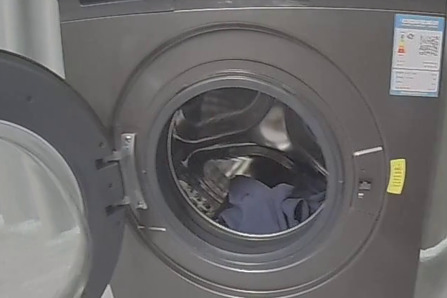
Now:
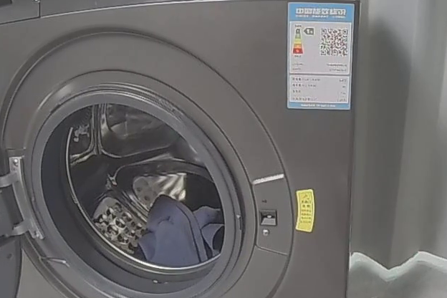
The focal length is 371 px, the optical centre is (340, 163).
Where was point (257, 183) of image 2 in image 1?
[358, 154]
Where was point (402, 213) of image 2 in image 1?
[437, 197]
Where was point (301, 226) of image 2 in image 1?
[392, 189]
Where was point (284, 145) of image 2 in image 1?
[384, 123]
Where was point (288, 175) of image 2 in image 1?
[385, 148]
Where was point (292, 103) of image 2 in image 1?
[394, 90]
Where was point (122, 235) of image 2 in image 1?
[205, 209]
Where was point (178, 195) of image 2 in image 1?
[247, 176]
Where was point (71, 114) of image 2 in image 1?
[194, 96]
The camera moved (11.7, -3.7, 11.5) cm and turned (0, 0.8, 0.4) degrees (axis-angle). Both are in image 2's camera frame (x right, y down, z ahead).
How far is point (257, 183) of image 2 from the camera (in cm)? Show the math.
Same point in image 1: (358, 154)
Lens distortion: small
Corrected for the turn = (358, 154) rotated by (0, -0.8, -0.4) degrees = (353, 154)
Shift in x = 353 - 257 = 96 px
Pixels from centre = 353 - 340 = 13 px
Depth = (focal length * move right - pixels from centre * move ahead) / shift = (371 * 11.7 - 13 * 11.5) / 96 = (4340.7 - 149.5) / 96 = 4191.2 / 96 = 43.7 cm
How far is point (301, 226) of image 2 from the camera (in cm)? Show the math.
Same point in image 1: (392, 189)
Lens distortion: small
Corrected for the turn = (392, 189) rotated by (0, -0.8, -0.4) degrees = (387, 189)
Shift in x = 387 - 301 = 86 px
Pixels from centre = 387 - 340 = 47 px
Depth = (focal length * move right - pixels from centre * move ahead) / shift = (371 * 11.7 - 47 * 11.5) / 86 = (4340.7 - 540.5) / 86 = 3800.2 / 86 = 44.2 cm
